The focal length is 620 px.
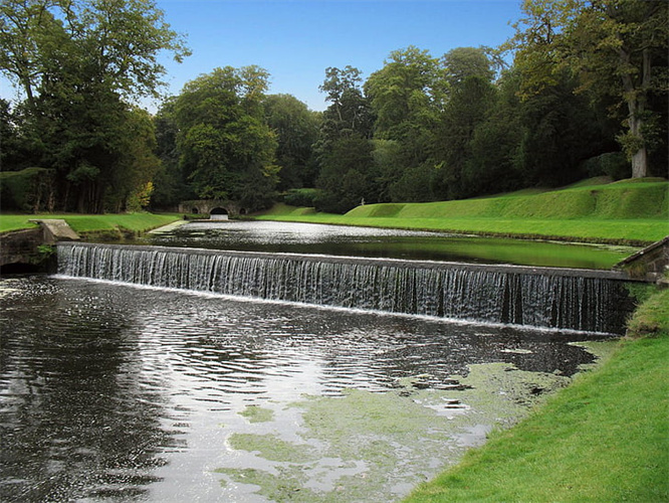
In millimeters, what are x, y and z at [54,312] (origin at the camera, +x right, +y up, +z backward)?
(-6460, -1403, -14359)

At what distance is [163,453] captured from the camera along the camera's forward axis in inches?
248

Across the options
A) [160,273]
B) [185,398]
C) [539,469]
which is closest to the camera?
[539,469]

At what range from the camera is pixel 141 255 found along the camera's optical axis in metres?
20.4

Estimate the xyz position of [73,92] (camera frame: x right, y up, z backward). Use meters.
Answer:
(-15.10, 9.23, -36.03)

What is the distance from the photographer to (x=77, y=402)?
7848mm

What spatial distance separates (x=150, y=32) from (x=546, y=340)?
34.8 metres

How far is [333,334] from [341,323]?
1200 mm

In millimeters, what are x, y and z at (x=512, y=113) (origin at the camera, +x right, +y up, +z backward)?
(14202, 11002, -49531)

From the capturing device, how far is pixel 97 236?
27.9 meters

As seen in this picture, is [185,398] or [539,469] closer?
[539,469]

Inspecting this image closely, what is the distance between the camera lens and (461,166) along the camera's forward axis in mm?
52969

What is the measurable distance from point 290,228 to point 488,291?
3082 centimetres

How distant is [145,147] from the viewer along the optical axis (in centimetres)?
4766

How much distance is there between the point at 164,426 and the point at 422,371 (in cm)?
405

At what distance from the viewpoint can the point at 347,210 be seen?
6875 centimetres

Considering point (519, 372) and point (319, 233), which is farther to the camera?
point (319, 233)

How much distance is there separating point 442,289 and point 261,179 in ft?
216

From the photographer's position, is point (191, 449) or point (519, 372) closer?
point (191, 449)

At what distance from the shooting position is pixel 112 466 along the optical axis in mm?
5996

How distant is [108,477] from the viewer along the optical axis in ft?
18.9

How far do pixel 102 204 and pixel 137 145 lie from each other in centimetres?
455

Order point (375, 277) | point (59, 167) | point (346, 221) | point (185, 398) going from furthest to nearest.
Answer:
point (346, 221) → point (59, 167) → point (375, 277) → point (185, 398)
